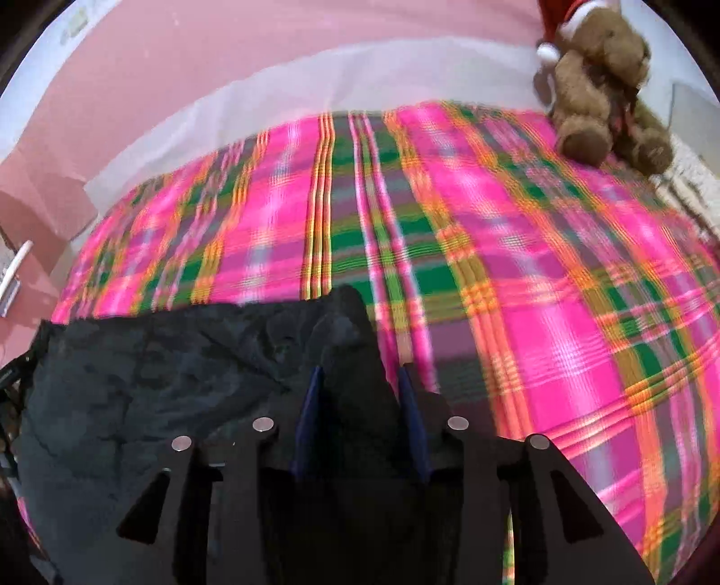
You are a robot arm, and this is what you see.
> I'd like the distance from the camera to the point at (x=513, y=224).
0.267 meters
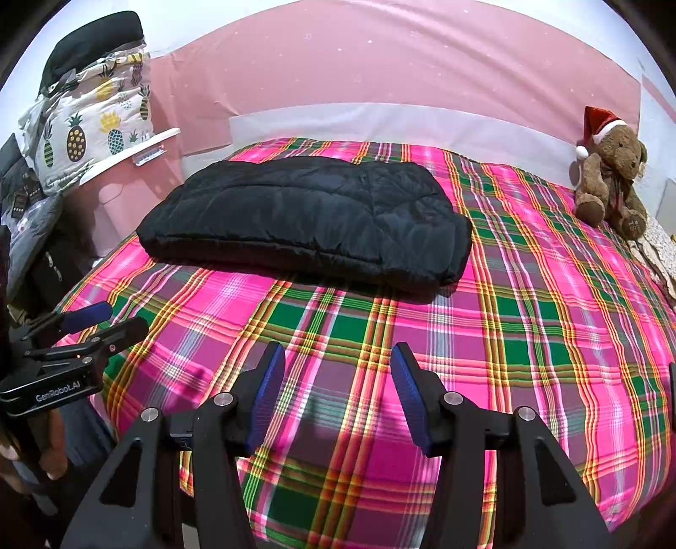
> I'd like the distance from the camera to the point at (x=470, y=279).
0.341 meters
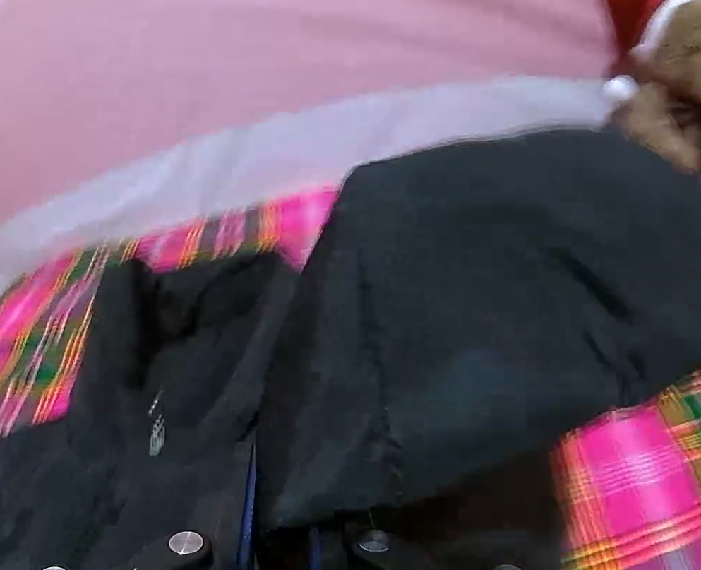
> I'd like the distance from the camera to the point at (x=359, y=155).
0.737 meters
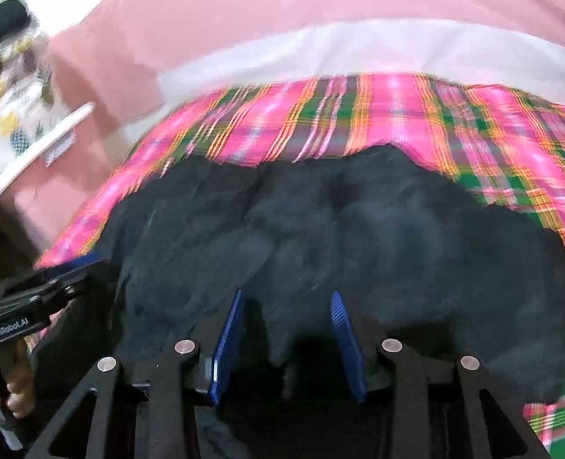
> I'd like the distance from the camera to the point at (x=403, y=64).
0.542 meters
